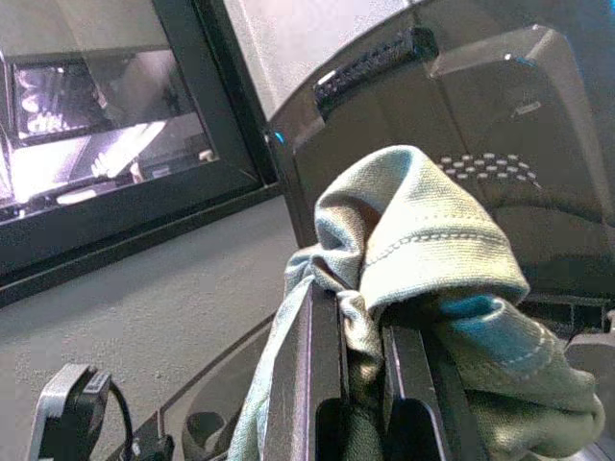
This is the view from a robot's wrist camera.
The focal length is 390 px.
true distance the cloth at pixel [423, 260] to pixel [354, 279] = 1.9cm.
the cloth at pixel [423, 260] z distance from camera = 7.6cm.
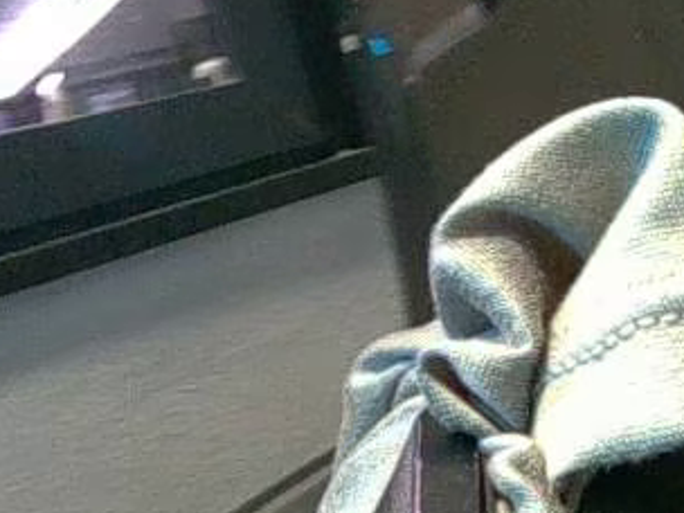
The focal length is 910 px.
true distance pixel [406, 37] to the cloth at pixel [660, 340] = 45.7cm.
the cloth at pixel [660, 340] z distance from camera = 7.7cm.
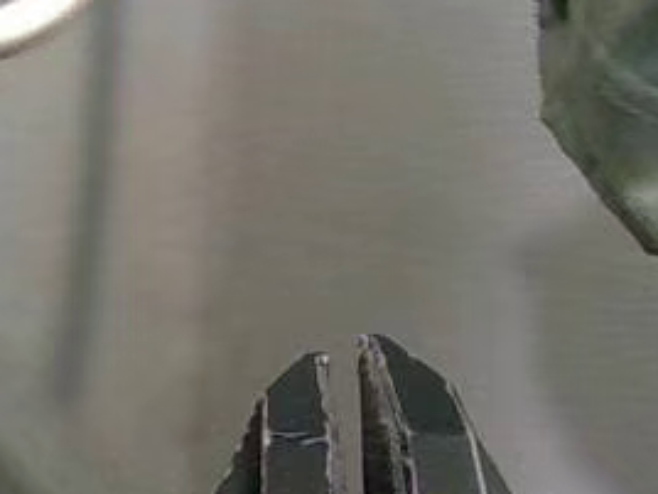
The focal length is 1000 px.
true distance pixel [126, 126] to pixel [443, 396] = 55.6cm.
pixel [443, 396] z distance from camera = 9.9cm.
